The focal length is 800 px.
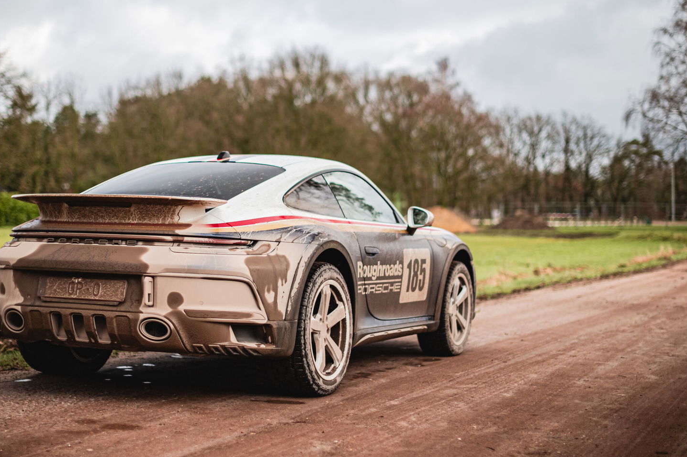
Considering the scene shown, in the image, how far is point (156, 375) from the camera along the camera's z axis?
5.70 metres

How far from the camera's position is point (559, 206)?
74386 mm

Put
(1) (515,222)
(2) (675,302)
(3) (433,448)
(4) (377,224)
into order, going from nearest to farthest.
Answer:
(3) (433,448)
(4) (377,224)
(2) (675,302)
(1) (515,222)

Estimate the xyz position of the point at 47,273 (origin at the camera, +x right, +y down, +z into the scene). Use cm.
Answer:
(-174, 27, 464)

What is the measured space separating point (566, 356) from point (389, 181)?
43.5 meters

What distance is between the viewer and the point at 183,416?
4.42 metres

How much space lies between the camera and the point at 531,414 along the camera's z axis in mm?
4699

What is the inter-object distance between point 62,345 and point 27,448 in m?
1.27

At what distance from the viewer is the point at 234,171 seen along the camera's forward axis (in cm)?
535

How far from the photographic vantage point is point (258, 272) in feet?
14.6

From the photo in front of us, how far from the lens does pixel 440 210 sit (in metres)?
50.0

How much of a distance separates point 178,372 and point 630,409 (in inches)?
122

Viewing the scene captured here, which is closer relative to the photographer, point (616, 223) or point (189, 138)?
point (189, 138)

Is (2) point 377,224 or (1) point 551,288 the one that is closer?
(2) point 377,224

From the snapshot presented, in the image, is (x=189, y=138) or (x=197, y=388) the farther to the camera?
(x=189, y=138)

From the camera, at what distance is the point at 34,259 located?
463cm

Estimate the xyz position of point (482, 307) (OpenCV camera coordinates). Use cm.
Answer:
(194, 110, 1128)

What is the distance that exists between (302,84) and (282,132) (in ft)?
10.0

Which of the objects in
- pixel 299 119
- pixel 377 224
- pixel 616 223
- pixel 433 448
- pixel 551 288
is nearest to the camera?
pixel 433 448

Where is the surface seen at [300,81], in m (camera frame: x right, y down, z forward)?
(-2.34, -8.06, 43.64)

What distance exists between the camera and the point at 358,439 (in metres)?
4.04

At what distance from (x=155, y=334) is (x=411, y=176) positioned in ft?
151

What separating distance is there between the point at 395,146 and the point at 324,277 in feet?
147
